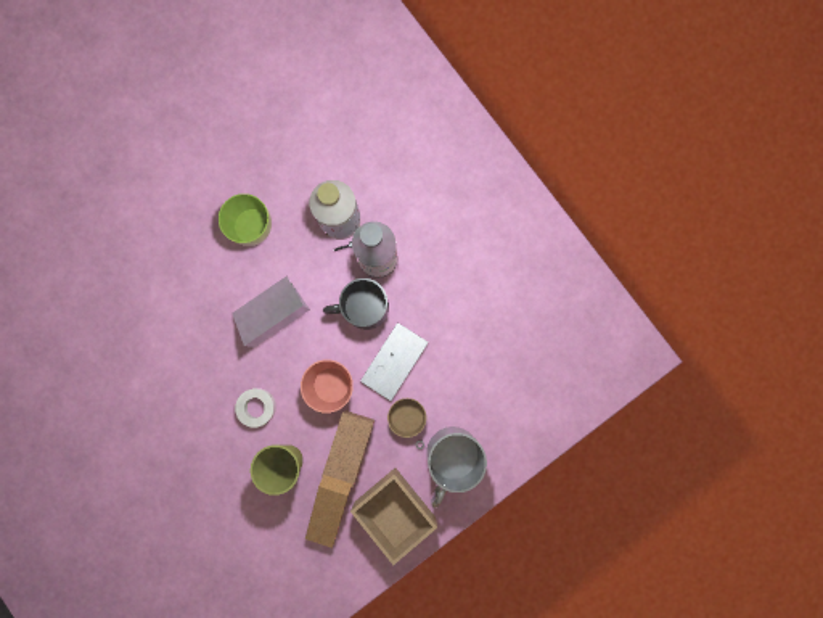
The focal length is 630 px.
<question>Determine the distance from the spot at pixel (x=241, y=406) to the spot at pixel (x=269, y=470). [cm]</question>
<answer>10.8 cm</answer>
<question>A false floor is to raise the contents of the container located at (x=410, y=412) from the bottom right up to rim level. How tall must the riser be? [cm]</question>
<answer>3.0 cm</answer>
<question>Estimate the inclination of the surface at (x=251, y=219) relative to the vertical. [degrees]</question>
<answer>89°</answer>
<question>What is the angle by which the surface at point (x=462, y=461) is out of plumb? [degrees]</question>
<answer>90°</answer>
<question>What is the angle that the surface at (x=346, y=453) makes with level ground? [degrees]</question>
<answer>0°</answer>
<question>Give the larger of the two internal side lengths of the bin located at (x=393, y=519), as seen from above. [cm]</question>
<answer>8.9 cm</answer>
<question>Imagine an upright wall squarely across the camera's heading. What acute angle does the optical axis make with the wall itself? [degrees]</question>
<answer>5°</answer>
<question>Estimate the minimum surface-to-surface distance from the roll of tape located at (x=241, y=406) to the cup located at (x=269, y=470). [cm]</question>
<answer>4.0 cm</answer>
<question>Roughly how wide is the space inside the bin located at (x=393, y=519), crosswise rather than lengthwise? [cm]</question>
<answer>7.3 cm</answer>
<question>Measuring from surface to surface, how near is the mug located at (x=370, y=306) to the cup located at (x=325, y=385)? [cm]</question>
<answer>6.0 cm</answer>
